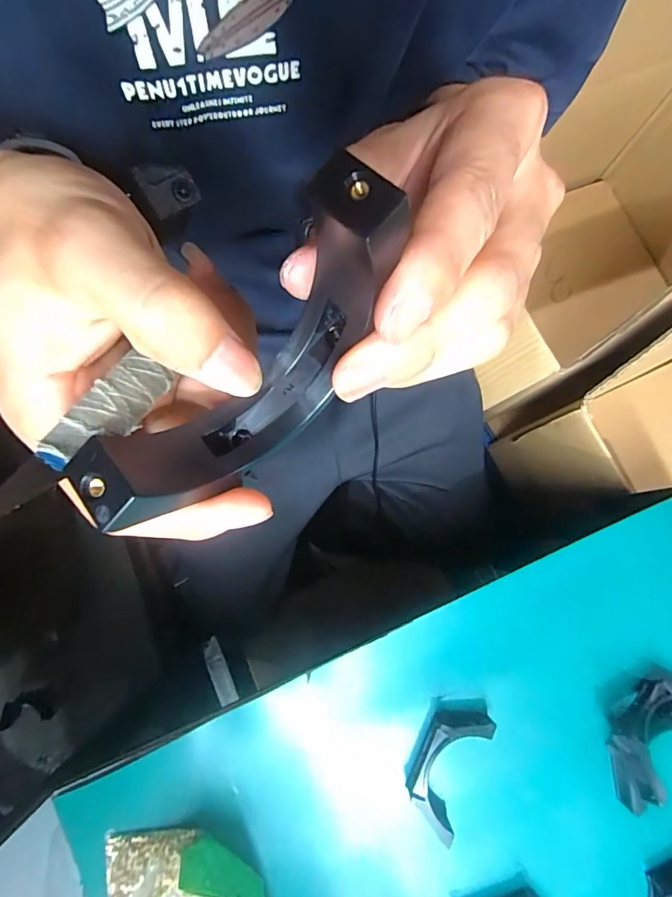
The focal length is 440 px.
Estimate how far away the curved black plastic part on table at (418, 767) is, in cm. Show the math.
Edge pixels: (484, 699), (433, 830)
Real size ≈ 11.1 cm
Apparent size = √((484 - 433)² + (830 - 699)²) = 141 px
Distance from the camera = focal length × real size / apparent size = 440 × 11.1 / 141 = 34.6 cm
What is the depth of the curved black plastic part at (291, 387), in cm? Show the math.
Edge pixels: (398, 186), (101, 532)
Real size ≈ 11.5 cm
Apparent size = √((398 - 101)² + (532 - 186)²) = 456 px
Distance from the camera = focal length × real size / apparent size = 440 × 11.5 / 456 = 11.1 cm
